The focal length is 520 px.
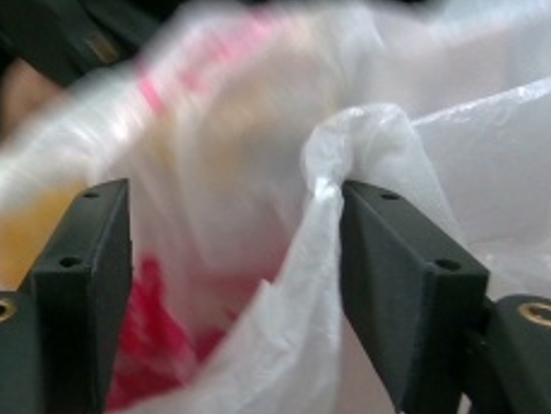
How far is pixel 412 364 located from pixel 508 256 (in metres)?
0.08

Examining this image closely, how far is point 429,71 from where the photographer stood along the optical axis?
0.495 feet

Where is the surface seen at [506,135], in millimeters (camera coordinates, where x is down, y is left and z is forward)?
(-17, -55, 139)

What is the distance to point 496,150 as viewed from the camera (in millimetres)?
139

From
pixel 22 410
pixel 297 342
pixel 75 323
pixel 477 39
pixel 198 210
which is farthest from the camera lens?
pixel 477 39

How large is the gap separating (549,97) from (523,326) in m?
0.09

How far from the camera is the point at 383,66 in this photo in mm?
142

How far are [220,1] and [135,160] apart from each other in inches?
2.89

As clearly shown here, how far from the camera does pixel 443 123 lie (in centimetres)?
13.2

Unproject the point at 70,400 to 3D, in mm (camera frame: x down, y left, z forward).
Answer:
(30, 32, 78)

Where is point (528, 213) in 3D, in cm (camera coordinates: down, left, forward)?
(0.2, -6.6, 15.3)

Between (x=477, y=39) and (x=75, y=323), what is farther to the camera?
(x=477, y=39)

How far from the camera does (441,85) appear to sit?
0.15 metres

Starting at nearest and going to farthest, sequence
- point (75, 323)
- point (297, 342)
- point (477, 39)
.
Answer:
point (75, 323), point (297, 342), point (477, 39)

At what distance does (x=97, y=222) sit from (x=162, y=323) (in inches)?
2.65

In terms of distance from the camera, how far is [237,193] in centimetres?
12.7

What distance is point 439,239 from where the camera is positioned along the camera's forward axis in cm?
8.6

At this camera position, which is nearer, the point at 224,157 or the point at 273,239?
the point at 224,157

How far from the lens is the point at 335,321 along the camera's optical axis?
98mm

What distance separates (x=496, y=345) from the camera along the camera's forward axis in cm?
7.4

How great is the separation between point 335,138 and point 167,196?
0.162 ft

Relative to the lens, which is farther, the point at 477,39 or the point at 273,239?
the point at 477,39
